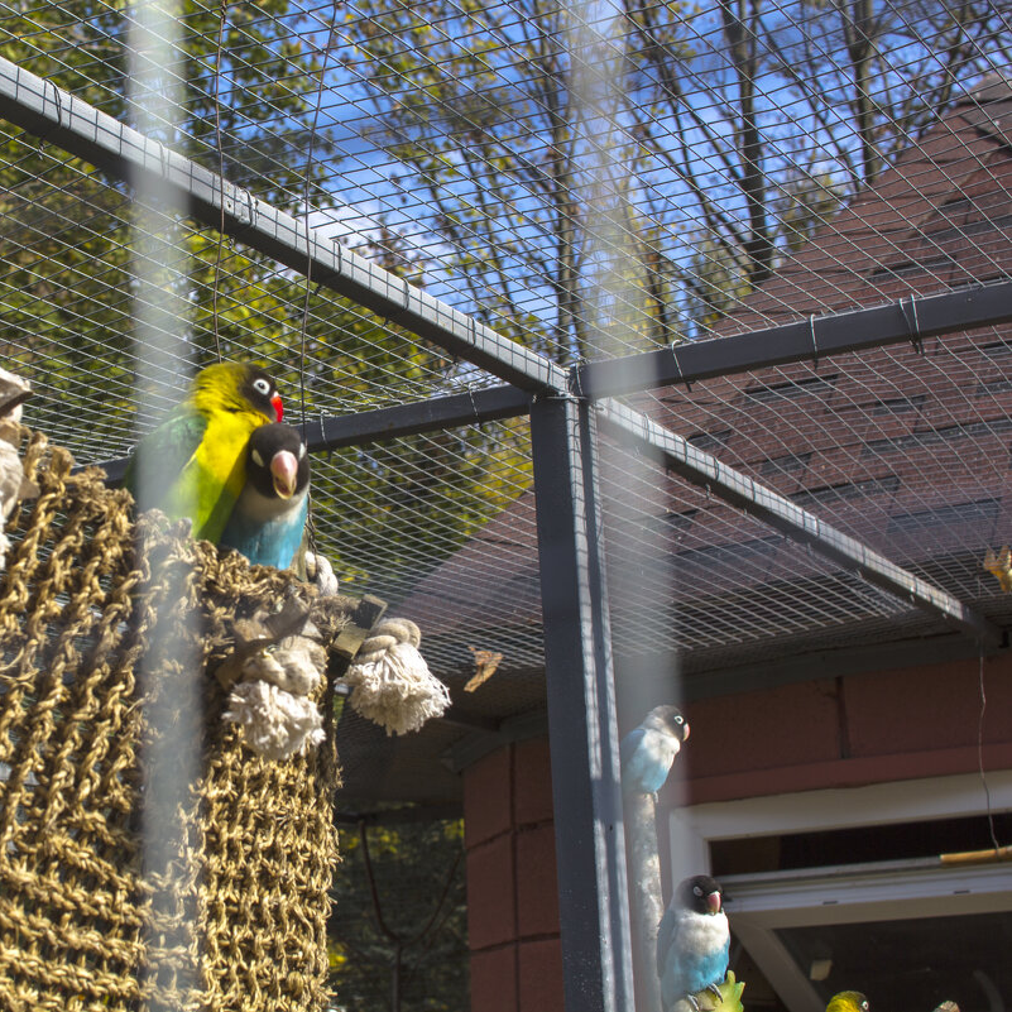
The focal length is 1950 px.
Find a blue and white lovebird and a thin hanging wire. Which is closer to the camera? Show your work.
Blue and white lovebird: at (272, 498), depth ≈ 127.4 cm
Thin hanging wire: at (979, 748), depth ≈ 203.0 cm
Depths: 127.4 < 203.0
Closer to the camera: blue and white lovebird
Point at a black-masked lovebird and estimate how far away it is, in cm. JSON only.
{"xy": [204, 446], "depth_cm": 129.1}
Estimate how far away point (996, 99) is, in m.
1.405
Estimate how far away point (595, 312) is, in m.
1.551
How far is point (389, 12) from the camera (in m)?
1.321
